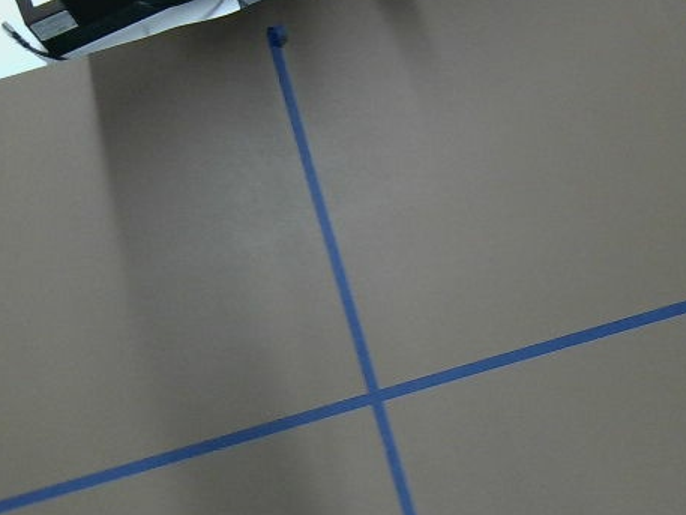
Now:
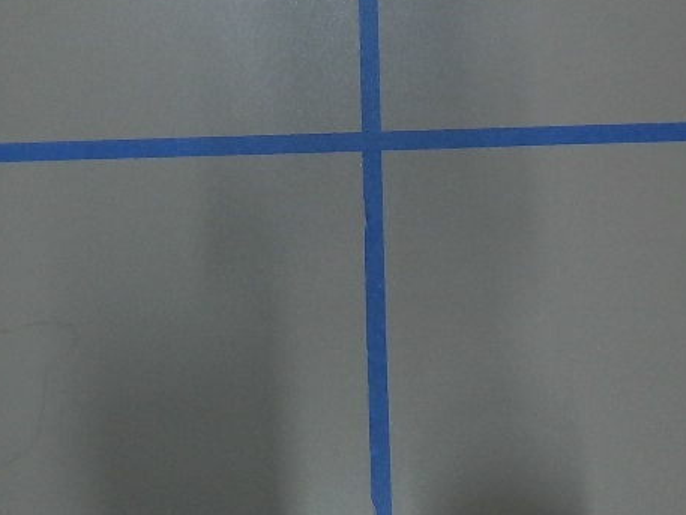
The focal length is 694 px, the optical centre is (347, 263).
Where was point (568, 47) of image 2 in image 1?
[474, 310]
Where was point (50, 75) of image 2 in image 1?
[173, 406]
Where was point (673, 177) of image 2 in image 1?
[558, 373]
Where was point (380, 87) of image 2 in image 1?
[371, 363]
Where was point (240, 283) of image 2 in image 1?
[317, 506]
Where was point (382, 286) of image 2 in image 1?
[403, 486]
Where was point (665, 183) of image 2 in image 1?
[555, 378]
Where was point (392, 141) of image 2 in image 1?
[390, 393]
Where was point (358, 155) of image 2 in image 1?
[368, 408]
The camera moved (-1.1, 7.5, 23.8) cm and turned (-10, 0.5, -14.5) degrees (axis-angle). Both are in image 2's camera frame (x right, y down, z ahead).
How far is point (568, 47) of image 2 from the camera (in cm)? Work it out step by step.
Match in image 1: (474, 310)
Lens distortion: small
With the camera's turn undone = (474, 310) rotated by (10, -0.5, 14.5) degrees = (467, 219)
Parallax in y = 219 - 47 = 172 px
Pixels from centre = 219 - 263 = -44 px
Depth = (focal length * move down - pixels from centre * move ahead) / parallax = (694 * 7.5 - (-44) * 23.8) / 172 = (5205 - (-1047.2)) / 172 = 6252.2 / 172 = 36.4 cm
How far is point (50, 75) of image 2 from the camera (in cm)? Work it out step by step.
Match in image 1: (173, 406)
Lens distortion: small
With the camera's turn undone = (173, 406) rotated by (10, -0.5, 14.5) degrees = (154, 236)
Parallax in y = 236 - 75 = 161 px
Pixels from centre = 236 - 263 = -27 px
Depth = (focal length * move down - pixels from centre * move ahead) / parallax = (694 * 7.5 - (-27) * 23.8) / 161 = (5205 - (-642.6)) / 161 = 5847.6 / 161 = 36.3 cm
